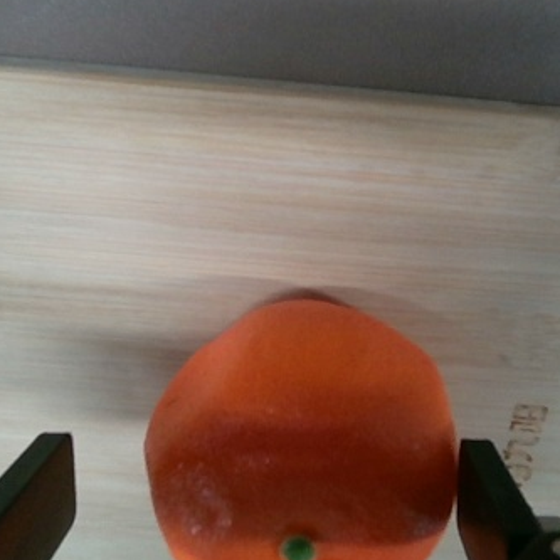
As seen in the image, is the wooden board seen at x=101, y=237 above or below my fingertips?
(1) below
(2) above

(2) above

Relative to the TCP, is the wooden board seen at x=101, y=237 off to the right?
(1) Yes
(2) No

(2) No

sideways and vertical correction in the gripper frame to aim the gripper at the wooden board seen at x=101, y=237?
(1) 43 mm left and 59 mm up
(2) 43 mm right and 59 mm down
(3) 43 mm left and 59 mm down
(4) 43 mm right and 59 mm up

(1) 43 mm left and 59 mm up

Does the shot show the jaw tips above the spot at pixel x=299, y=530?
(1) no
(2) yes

(2) yes

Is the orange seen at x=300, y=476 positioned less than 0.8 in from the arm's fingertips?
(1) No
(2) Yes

(1) No

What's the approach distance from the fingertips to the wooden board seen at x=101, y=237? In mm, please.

11 mm

